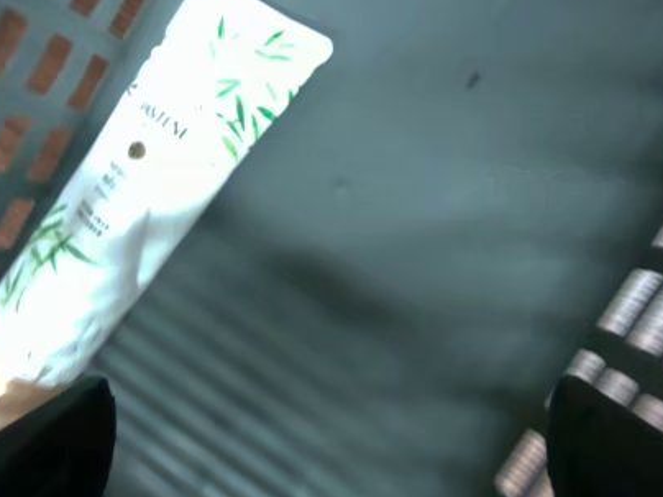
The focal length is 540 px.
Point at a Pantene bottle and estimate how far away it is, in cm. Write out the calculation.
Position in the image: (230, 66)
Opposite edges: (68, 181), (173, 249)
Size in pixels = sqrt((173 - 68)^2 + (249 - 181)^2) = 125 px
Real size: about 5.4 cm
Distance from the camera = focal length * real size / size in pixels = 540 * 5.4 / 125 = 23.3 cm
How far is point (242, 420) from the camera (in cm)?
24.6
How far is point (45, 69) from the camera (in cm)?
21.2
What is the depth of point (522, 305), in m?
0.224
